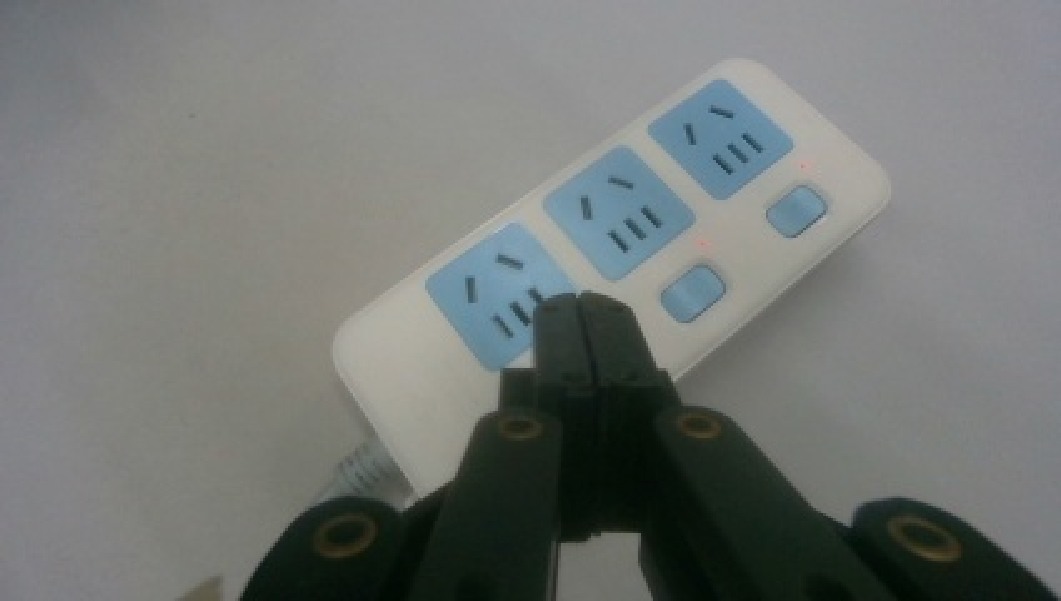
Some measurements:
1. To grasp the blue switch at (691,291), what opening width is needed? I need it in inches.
0.4 inches
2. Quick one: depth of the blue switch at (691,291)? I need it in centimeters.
15.3 centimeters
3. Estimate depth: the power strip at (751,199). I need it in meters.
0.162 meters
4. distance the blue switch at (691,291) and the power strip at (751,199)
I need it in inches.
1.4 inches
